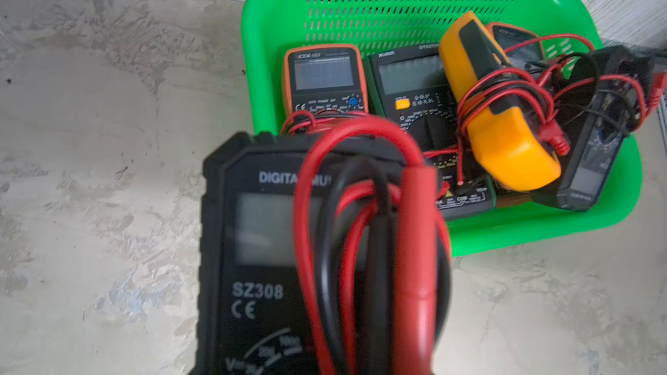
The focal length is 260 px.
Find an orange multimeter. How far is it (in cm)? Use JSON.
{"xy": [324, 81], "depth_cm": 23.9}
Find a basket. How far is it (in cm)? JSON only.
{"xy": [380, 23], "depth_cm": 27.1}
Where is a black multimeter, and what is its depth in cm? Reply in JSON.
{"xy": [411, 94], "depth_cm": 23.7}
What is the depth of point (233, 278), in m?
0.08
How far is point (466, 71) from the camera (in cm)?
20.0
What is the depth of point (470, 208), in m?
0.21
